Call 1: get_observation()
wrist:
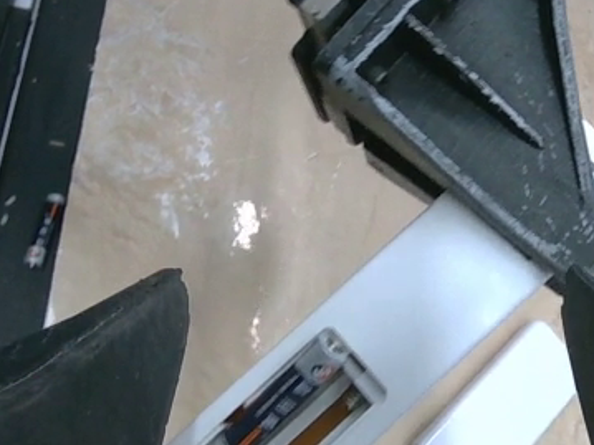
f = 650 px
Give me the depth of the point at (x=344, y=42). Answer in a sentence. I'd say 15.7 centimeters.
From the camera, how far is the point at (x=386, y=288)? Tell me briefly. About 16.8 centimeters from the camera.
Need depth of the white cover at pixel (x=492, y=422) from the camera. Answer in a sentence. It's 38.7 centimeters away.
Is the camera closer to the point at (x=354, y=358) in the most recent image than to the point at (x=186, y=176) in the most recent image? yes
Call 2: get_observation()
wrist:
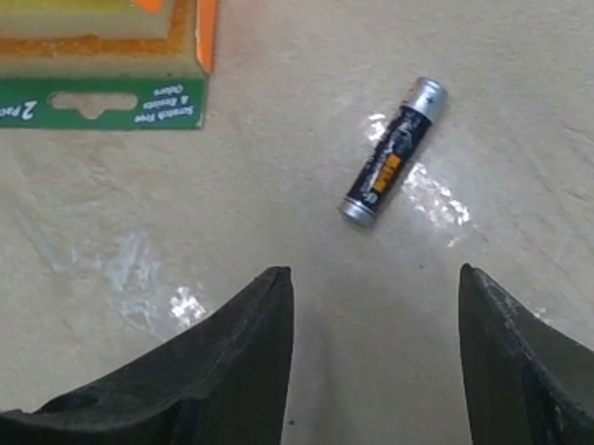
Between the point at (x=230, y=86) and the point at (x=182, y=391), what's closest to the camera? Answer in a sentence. The point at (x=182, y=391) sits closer.
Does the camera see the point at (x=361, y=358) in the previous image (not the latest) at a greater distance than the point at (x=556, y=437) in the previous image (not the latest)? no
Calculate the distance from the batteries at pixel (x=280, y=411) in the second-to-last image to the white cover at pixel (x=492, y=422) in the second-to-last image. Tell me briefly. 25.9 centimeters
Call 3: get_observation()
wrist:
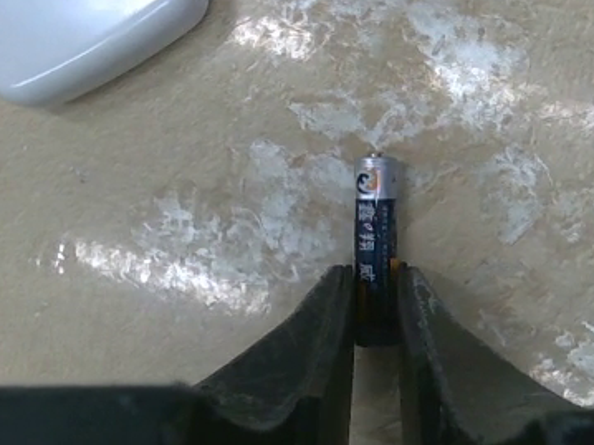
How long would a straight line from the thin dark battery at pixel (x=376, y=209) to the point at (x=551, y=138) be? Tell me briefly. Best guess: 4.3 centimeters.
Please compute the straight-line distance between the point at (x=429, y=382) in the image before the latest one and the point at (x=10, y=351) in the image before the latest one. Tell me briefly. Just about 11.5 centimeters.
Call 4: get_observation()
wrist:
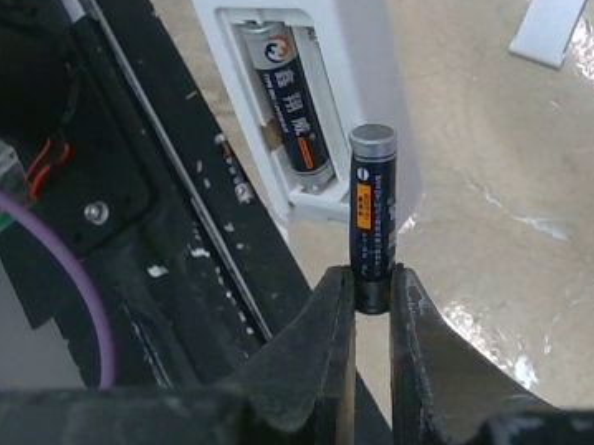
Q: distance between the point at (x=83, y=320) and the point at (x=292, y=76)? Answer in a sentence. My estimate is 30.0 centimeters.
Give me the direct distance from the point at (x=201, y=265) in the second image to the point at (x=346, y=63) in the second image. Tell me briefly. Close to 6.9 centimeters.
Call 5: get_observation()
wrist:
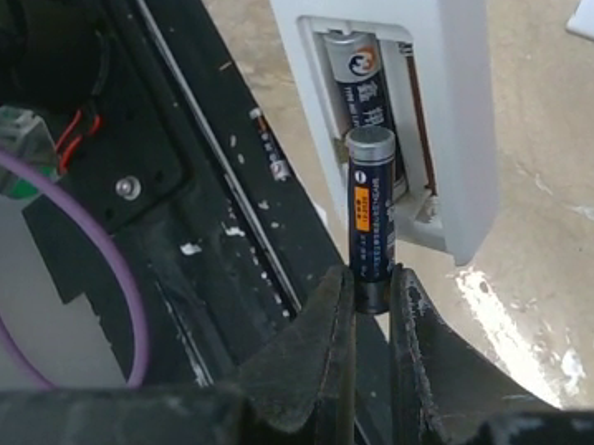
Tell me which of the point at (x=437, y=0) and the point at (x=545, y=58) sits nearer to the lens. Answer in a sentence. It's the point at (x=437, y=0).
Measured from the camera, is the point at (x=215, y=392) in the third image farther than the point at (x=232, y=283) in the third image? no
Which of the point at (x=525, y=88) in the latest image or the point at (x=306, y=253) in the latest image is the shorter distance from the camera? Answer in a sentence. The point at (x=525, y=88) in the latest image is nearer the lens.
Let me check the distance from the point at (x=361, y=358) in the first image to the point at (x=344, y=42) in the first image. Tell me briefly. Looks like 7.9 centimeters.
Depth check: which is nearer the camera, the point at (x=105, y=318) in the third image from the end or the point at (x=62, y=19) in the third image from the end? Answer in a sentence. Pretty sure it's the point at (x=62, y=19) in the third image from the end.
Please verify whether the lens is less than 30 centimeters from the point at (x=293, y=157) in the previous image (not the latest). yes
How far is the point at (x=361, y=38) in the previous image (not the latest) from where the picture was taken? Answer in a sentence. The depth is 12.3 centimeters.
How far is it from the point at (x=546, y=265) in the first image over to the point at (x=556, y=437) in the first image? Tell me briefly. 30.9 centimeters
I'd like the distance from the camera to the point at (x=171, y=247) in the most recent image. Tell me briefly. 37.5 centimeters or so.
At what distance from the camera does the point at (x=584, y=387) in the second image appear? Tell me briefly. 7.6 centimeters from the camera.
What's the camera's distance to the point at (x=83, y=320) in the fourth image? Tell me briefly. About 39.8 centimeters.
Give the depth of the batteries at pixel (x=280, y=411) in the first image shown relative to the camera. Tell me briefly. About 17.1 centimeters.
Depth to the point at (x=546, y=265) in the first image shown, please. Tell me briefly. 15.7 centimeters or so.
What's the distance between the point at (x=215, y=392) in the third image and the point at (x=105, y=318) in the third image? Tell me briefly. Just about 9.6 centimeters.
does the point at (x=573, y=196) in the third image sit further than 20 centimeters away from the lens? no
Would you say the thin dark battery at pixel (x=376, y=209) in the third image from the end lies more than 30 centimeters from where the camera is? no
